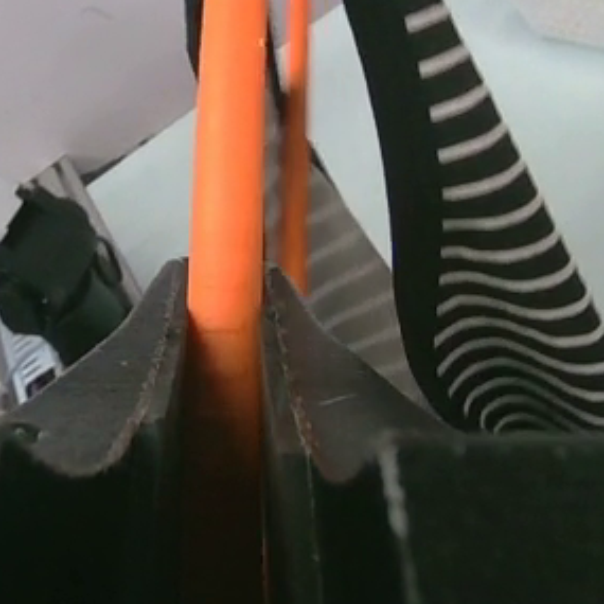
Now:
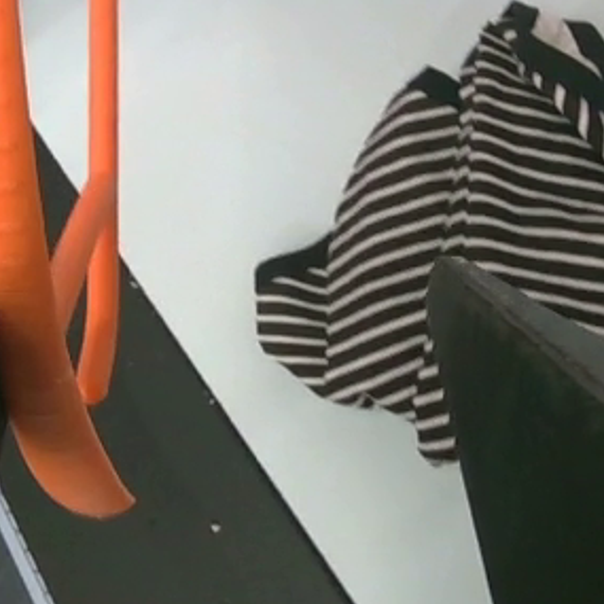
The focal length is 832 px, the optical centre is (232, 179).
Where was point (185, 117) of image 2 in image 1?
hidden
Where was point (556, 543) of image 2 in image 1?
on the gripper
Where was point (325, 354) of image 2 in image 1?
out of view
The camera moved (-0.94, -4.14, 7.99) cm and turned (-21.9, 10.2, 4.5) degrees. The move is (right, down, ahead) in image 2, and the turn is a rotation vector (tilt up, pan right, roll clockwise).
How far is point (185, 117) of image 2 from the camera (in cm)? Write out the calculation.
Same point in image 1: hidden, so can't triangulate
Depth by eye ≈ 47.8 cm
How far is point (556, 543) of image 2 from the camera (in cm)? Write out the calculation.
Same point in image 1: it moves with the camera, so can't triangulate
Depth by eye ≈ 9.3 cm
